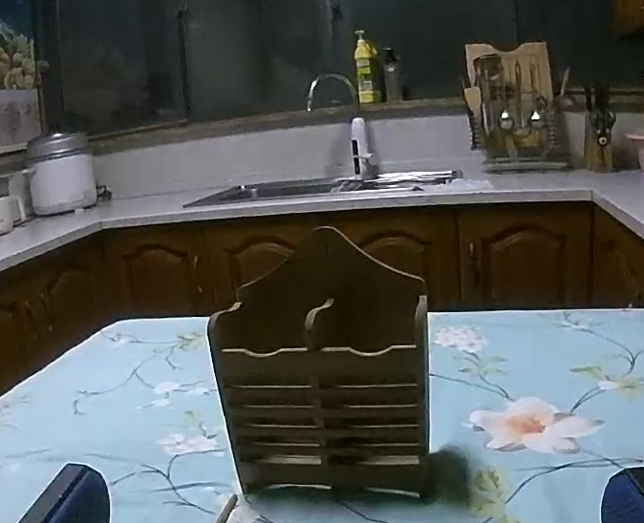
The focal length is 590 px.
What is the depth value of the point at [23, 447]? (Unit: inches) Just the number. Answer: 20
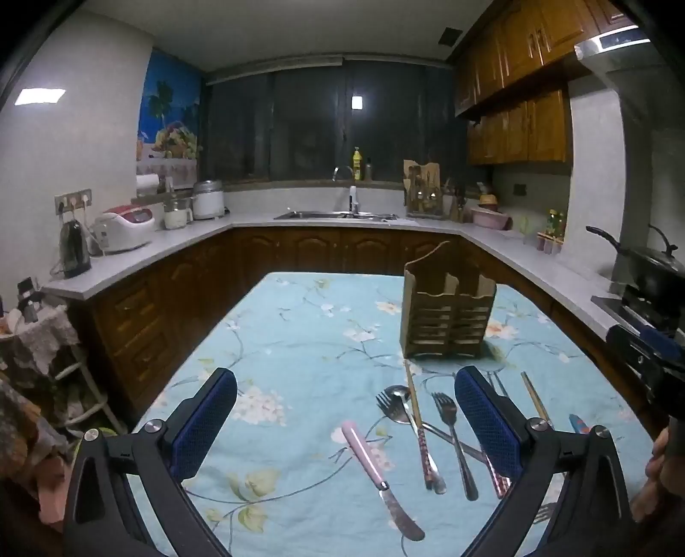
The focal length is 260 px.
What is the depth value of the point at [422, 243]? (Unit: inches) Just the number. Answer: 62
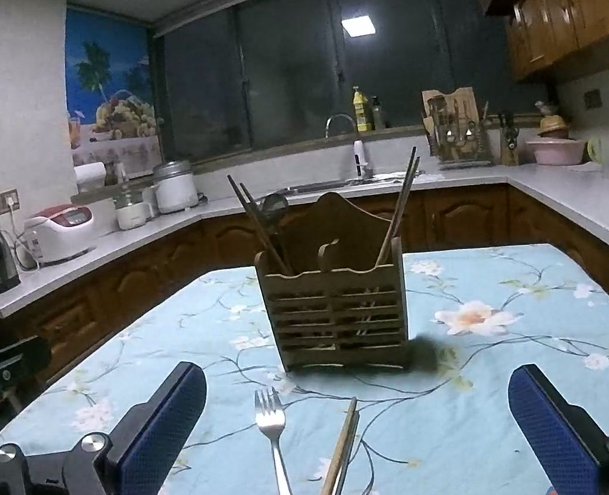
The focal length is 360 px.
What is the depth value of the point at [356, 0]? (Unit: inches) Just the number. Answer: 76
